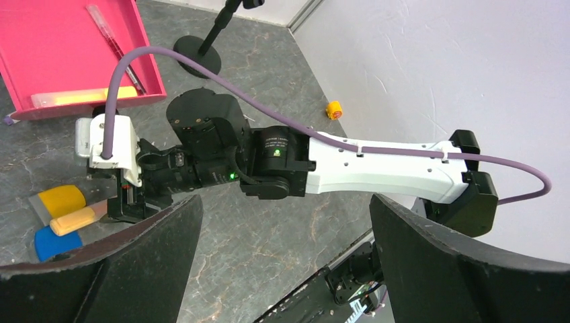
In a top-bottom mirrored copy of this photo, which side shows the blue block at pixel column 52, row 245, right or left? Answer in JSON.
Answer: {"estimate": "left"}
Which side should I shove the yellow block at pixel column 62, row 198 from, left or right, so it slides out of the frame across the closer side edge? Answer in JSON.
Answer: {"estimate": "right"}
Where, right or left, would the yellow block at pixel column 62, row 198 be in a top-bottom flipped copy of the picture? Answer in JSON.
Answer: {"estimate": "left"}
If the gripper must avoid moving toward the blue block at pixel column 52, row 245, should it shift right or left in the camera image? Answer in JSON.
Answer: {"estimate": "right"}
